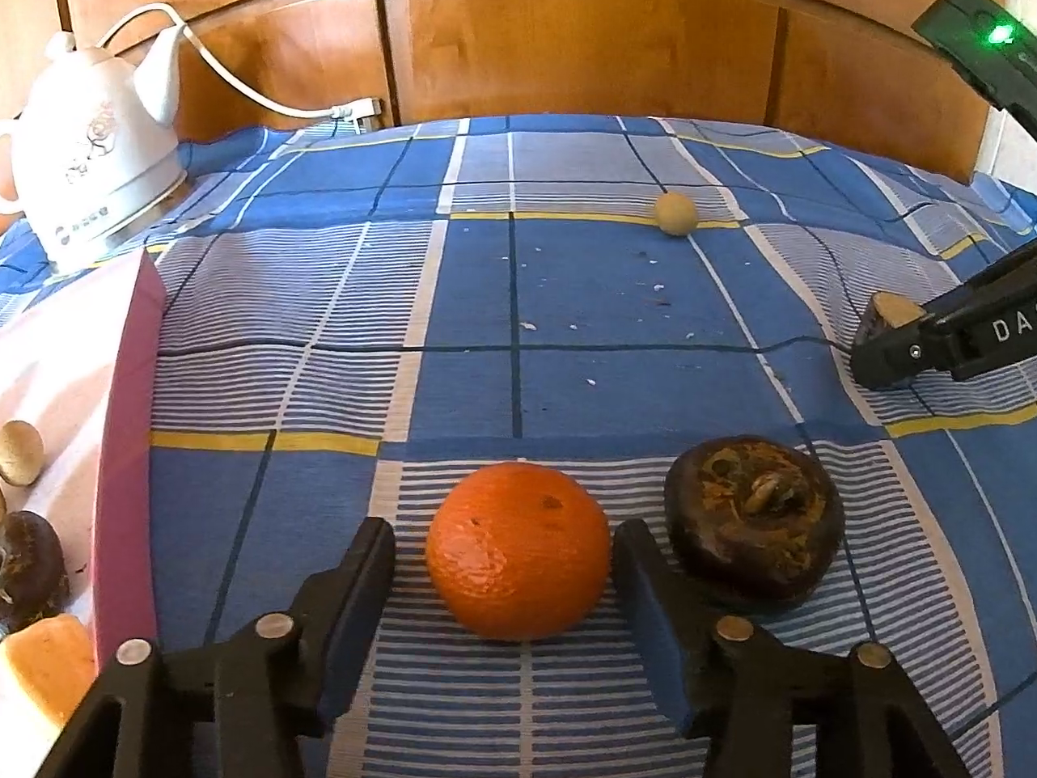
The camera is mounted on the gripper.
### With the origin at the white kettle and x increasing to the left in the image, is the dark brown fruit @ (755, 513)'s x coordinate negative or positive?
Negative

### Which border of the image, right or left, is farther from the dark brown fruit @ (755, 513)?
Left

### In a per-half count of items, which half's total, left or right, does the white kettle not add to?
Right

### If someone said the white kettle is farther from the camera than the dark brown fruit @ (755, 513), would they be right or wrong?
Right

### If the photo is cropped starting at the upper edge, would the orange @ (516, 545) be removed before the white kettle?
No

